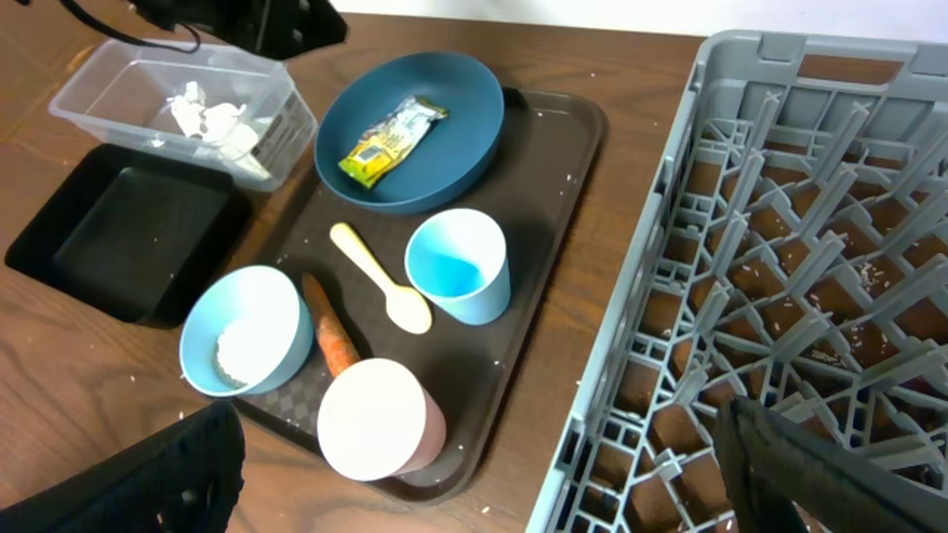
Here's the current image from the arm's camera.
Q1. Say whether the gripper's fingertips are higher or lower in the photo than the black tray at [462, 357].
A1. Lower

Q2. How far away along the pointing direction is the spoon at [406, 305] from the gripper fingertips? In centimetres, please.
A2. 30.8 cm

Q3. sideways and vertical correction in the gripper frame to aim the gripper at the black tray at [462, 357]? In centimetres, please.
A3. Left: 0.7 cm / down: 16.9 cm

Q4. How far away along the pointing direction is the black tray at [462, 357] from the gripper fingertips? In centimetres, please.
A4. 26.5 cm

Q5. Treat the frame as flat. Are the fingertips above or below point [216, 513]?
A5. Above

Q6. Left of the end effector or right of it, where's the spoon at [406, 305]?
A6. Left

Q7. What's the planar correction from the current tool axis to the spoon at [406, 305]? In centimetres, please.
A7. Left: 5.9 cm / down: 14.3 cm

